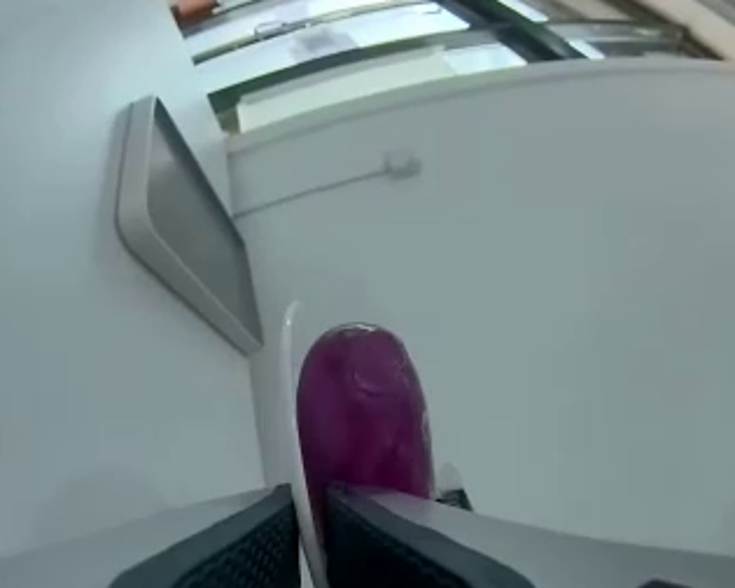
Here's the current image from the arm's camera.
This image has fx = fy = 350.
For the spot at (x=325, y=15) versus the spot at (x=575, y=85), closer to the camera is the spot at (x=575, y=85).
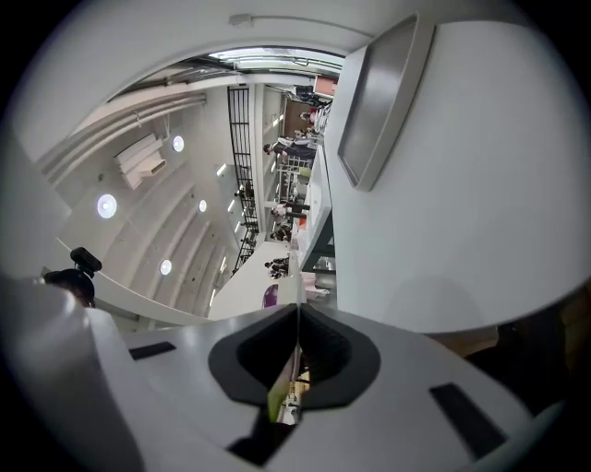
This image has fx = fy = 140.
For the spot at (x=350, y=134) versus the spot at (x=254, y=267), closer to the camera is the spot at (x=350, y=134).
